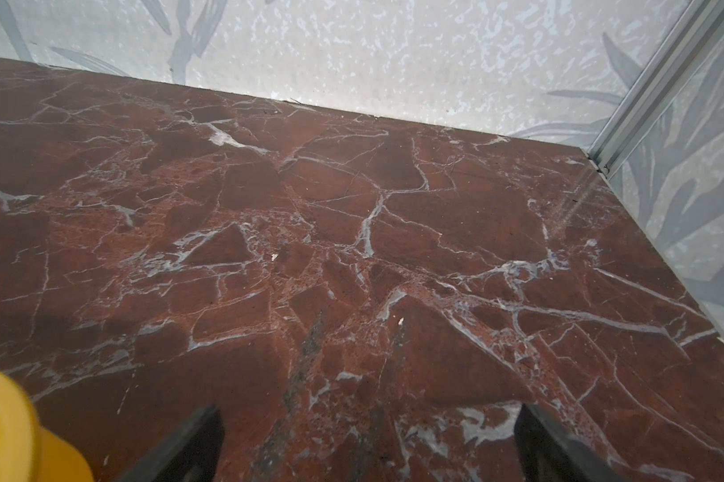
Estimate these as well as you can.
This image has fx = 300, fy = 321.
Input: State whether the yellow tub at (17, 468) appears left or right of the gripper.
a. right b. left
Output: b
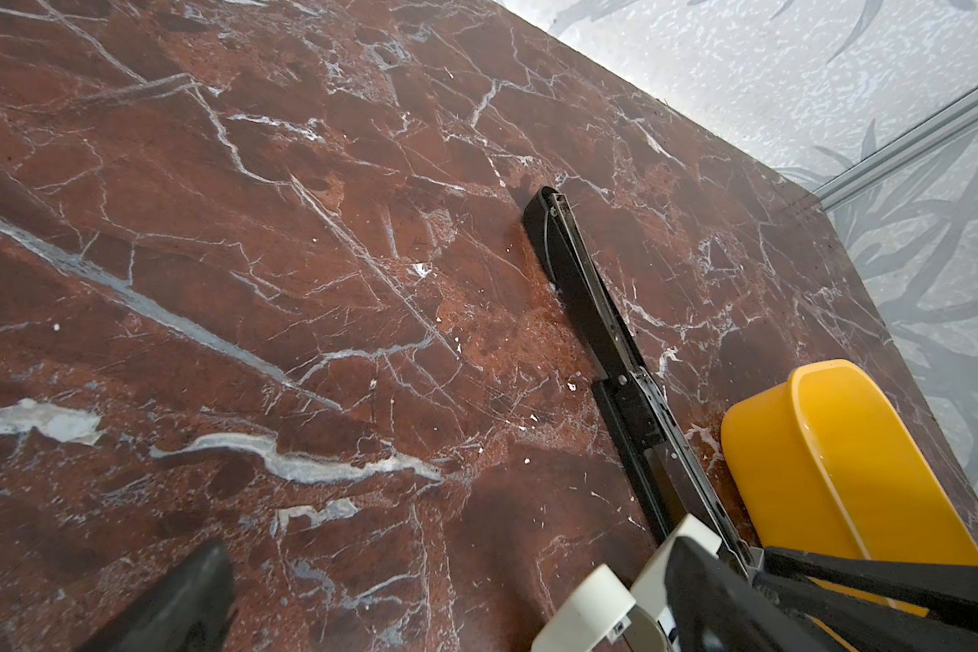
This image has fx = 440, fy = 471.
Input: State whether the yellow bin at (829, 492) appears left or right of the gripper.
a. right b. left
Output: a
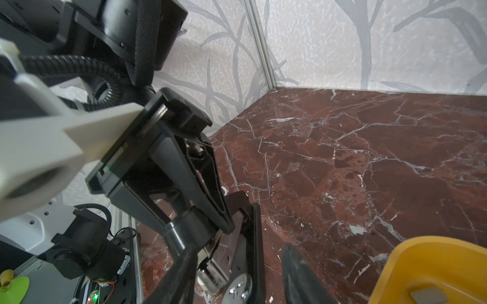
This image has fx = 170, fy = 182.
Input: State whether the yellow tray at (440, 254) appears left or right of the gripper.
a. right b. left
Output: a
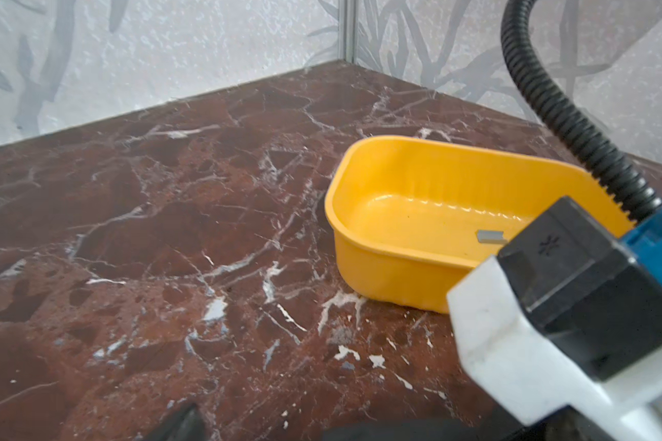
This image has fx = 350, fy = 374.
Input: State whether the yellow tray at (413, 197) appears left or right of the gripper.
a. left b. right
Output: b
